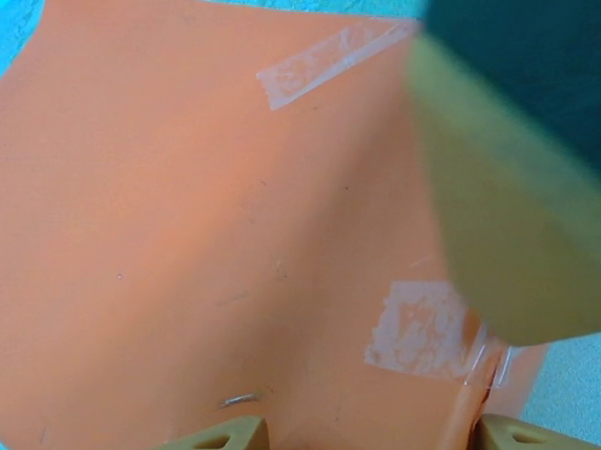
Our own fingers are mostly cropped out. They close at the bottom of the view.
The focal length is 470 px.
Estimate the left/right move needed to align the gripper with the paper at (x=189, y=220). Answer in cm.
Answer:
It's 4.6 cm left.
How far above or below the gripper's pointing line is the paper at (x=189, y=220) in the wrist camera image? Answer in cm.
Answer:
2.9 cm up in the tool frame.
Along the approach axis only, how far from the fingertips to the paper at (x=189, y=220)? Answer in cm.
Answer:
Roughly 4.4 cm ahead of the tips.
